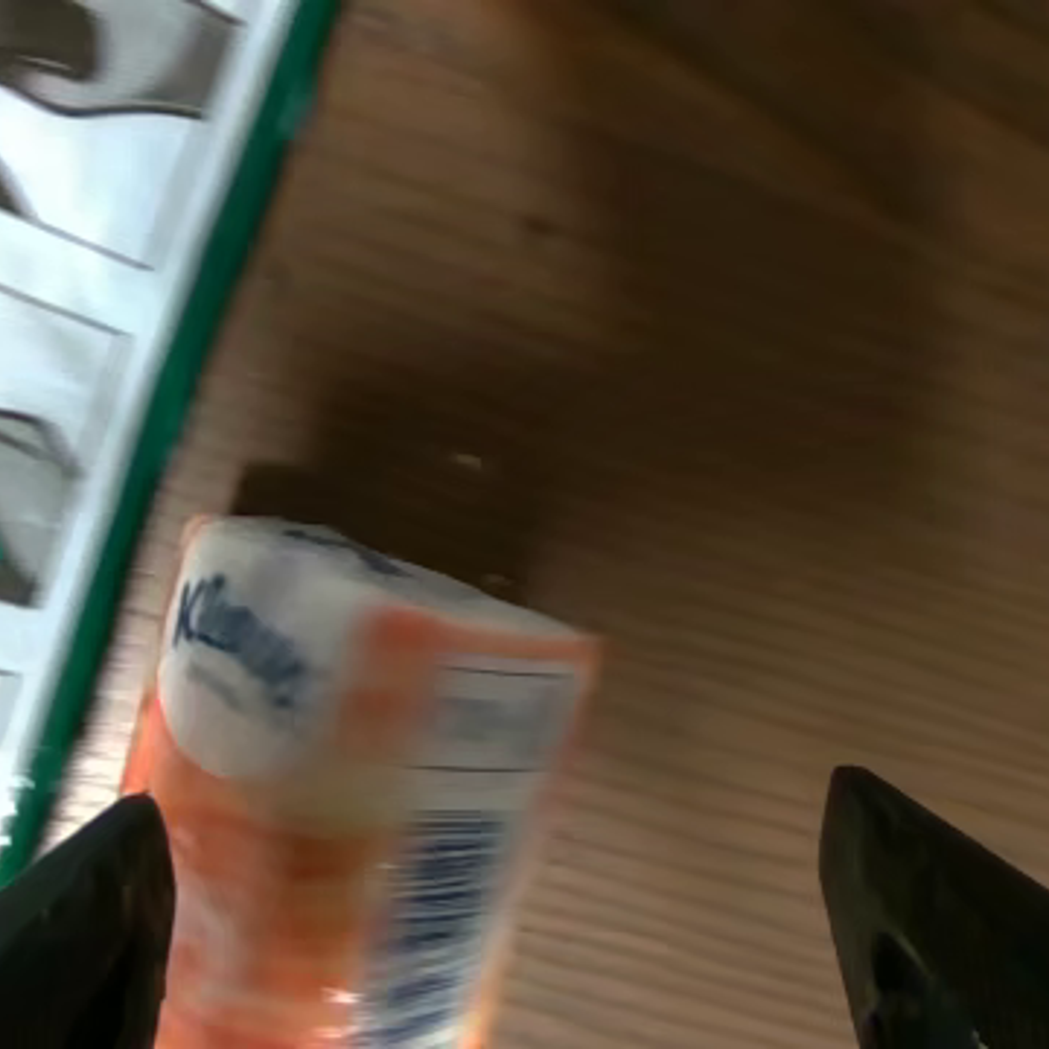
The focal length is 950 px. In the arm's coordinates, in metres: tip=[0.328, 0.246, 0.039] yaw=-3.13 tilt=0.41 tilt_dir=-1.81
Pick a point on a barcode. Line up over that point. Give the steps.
Barcode: at (438, 904)
Going straight down, the gripper lands at: (464, 846)
Gap right in the picture ≈ -0.003 m
Gap up in the picture ≈ -0.007 m
Picture right, in the arm's axes = (cos(yaw), sin(yaw)) = (cos(-3.13), sin(-3.13)) = (-1.000, -0.012)
Picture up, in the arm's axes = (-sin(yaw), cos(yaw)) = (0.012, -1.000)
Move = gap right * picture right + gap up * picture up = -0.003 * (-1.000, -0.012) + (-0.007) * (0.012, -1.000) = (0.003, 0.007) m
Goal = tip + move = (0.328, 0.246) + (0.003, 0.007) = (0.331, 0.253) m
Distance to move = sqrt(0.003^2 + 0.007^2) = 0.008 m
Lined up already (within 0.02 m)? 0.008 < 0.02, so yes
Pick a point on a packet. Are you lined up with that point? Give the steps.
Packet: at (368, 697)
Going straight down, the gripper lands at: (464, 846)
Gap right in the picture ≈ -0.011 m
Gap up in the picture ≈ 0.016 m
Picture right, in the arm's axes = (cos(yaw), sin(yaw)) = (cos(-3.13), sin(-3.13)) = (-1.000, -0.012)
Picture up, in the arm's axes = (-sin(yaw), cos(yaw)) = (0.012, -1.000)
Move = gap right * picture right + gap up * picture up = -0.011 * (-1.000, -0.012) + 0.016 * (0.012, -1.000) = (0.011, -0.016) m
Goal = tip + move = (0.328, 0.246) + (0.011, -0.016) = (0.339, 0.230) m
Distance to move = sqrt(0.011^2 + (-0.016)^2) = 0.019 m
Lined up (within 0.02 m)? 0.019 < 0.02, so yes
